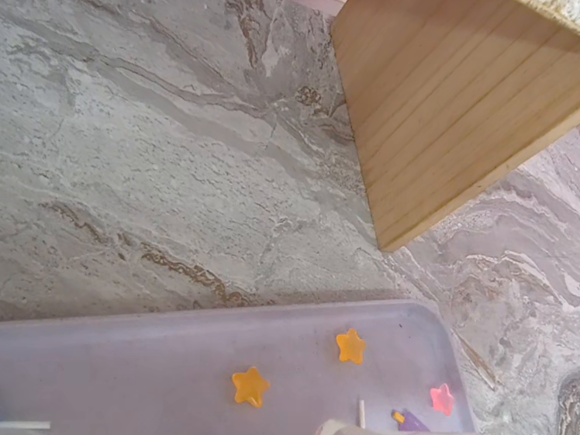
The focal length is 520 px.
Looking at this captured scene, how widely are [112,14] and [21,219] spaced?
0.149m

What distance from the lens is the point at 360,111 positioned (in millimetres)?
429

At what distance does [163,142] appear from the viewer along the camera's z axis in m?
0.342

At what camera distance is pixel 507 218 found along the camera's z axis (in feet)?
1.630

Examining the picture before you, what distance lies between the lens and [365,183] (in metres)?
0.413

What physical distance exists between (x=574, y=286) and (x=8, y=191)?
0.495 metres

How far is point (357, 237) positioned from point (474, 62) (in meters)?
0.136

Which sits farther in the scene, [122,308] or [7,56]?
[7,56]

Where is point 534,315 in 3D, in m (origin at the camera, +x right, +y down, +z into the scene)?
(0.228, 0.085, 0.453)

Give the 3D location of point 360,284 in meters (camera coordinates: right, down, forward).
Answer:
(0.052, 0.046, 0.369)

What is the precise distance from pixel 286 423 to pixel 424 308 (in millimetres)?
138

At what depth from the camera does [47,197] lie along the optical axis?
0.292 m

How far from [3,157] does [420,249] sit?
0.283 m

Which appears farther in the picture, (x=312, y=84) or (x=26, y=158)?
(x=312, y=84)

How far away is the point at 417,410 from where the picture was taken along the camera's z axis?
33.7 centimetres

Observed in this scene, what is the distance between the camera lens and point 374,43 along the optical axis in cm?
41.9

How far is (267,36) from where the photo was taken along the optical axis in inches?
17.00

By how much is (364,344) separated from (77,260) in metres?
0.178

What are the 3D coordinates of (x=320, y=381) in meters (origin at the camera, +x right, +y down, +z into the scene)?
(0.020, 0.096, 0.313)

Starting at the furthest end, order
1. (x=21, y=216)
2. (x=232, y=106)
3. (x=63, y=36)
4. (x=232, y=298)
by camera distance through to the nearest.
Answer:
(x=232, y=106) → (x=63, y=36) → (x=232, y=298) → (x=21, y=216)

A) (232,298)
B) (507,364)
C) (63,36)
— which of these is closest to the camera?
(232,298)

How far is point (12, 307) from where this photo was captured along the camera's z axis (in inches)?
10.21

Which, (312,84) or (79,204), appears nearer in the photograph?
(79,204)
